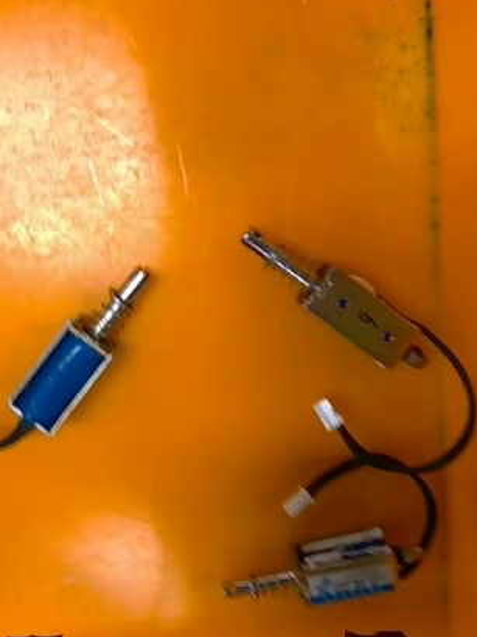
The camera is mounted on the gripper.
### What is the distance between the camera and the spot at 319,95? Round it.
About 7 inches

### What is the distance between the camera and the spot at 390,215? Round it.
About 7 inches

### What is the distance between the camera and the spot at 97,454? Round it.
About 7 inches

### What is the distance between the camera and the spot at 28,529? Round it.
About 7 inches

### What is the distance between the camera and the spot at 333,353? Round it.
About 7 inches

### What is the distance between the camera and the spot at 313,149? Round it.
About 7 inches

